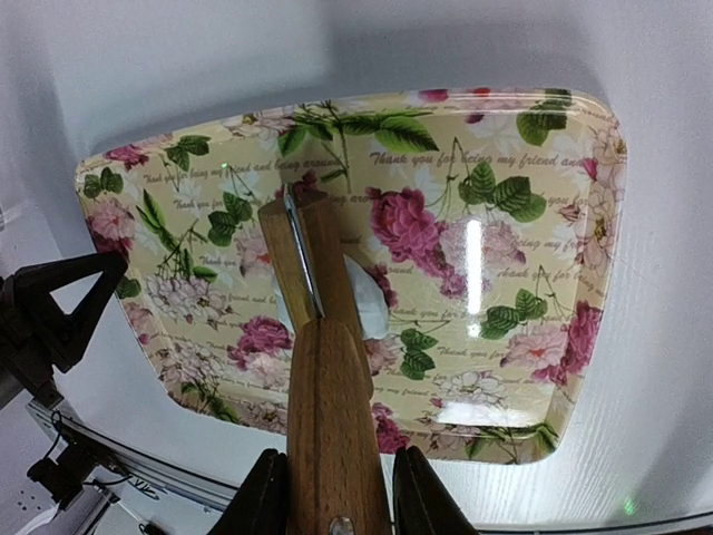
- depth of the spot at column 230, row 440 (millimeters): 333
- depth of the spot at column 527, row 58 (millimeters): 117
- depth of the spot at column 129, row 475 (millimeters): 536
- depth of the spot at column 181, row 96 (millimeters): 165
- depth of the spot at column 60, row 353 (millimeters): 195
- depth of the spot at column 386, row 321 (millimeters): 189
